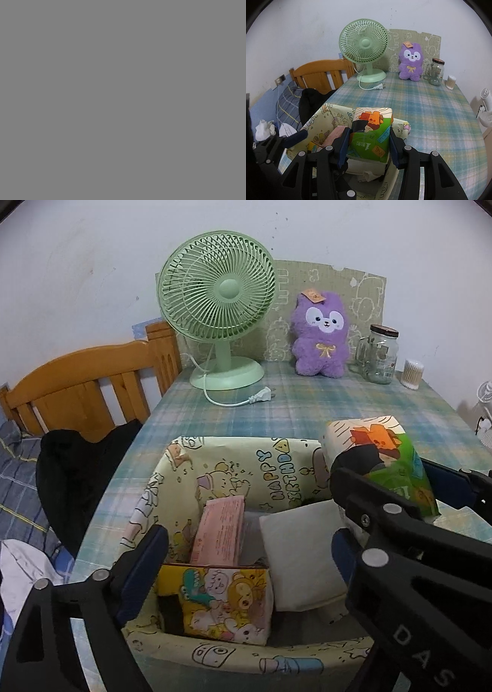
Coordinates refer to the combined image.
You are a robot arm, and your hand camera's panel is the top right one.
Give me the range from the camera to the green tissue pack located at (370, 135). About 10.1cm.
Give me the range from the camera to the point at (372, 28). About 28.8cm.
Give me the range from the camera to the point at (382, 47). About 34.9cm.
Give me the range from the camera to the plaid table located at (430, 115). About 27.2cm.
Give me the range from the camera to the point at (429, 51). About 40.0cm.
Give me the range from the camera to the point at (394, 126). About 16.6cm.
